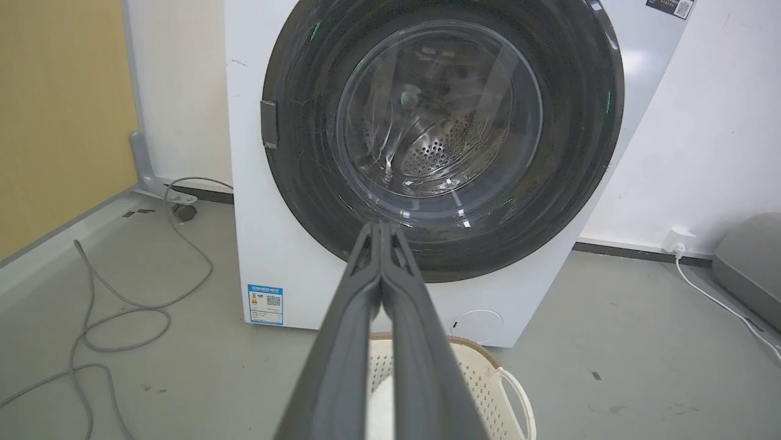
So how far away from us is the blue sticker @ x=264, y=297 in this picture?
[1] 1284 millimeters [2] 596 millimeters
2

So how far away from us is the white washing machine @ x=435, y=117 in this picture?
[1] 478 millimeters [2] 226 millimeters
1

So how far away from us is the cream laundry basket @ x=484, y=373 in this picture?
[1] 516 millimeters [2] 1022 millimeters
1

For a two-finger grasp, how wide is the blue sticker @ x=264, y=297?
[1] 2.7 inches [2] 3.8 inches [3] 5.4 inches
1

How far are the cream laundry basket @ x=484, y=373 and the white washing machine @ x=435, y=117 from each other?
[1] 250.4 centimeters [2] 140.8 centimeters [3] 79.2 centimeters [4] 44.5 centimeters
4

